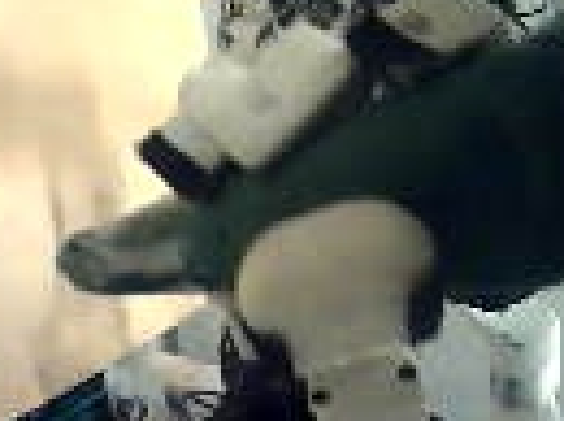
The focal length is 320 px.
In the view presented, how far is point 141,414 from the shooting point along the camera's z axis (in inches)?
19.76

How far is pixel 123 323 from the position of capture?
0.473 meters

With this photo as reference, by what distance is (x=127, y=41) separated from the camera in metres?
0.504

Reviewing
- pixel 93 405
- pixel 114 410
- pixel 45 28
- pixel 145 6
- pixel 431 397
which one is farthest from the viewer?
pixel 431 397

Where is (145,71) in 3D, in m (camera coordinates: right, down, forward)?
(-0.244, -0.270, 0.549)

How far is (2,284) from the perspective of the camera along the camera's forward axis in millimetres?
278

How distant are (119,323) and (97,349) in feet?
0.189

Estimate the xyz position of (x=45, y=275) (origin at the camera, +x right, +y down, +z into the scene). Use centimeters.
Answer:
(-29.8, 8.9, 33.8)

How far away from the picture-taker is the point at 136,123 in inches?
20.55

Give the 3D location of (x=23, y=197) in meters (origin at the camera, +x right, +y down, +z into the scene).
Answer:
(-0.312, -0.017, 0.313)

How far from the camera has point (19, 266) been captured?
0.303 metres

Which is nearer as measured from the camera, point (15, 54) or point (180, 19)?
point (15, 54)

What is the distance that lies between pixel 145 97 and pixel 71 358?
1.544 ft

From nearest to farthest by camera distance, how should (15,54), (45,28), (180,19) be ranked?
(15,54) < (45,28) < (180,19)

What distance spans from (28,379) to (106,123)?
15.90 inches

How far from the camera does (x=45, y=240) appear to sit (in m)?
0.341

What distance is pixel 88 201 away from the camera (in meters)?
0.416

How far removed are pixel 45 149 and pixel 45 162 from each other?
18 mm

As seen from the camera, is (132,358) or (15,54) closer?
(15,54)

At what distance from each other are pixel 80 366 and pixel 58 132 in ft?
1.151

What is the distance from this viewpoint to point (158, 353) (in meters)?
0.529

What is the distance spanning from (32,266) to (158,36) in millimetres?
522

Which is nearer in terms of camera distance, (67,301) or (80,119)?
(67,301)
